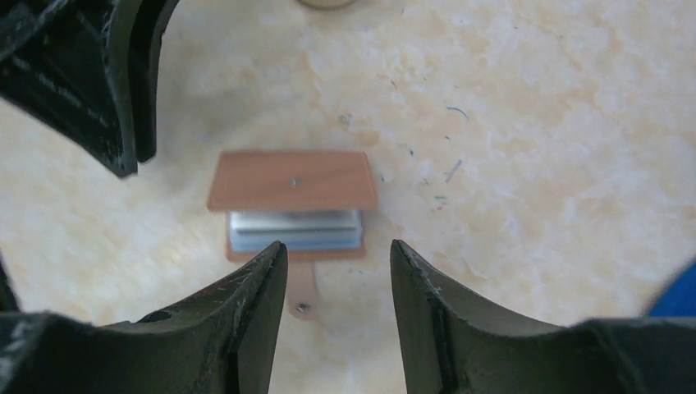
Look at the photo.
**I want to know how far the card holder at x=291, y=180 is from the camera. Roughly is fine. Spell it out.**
twenty-two centimetres

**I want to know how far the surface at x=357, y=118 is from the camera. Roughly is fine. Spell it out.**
thirty centimetres

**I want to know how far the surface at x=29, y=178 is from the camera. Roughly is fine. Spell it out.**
twenty-six centimetres

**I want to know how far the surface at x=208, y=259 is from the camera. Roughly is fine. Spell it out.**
twenty-six centimetres

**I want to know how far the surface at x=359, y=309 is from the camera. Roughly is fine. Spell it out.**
twenty-seven centimetres

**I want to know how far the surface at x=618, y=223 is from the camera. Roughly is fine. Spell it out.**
thirty-one centimetres

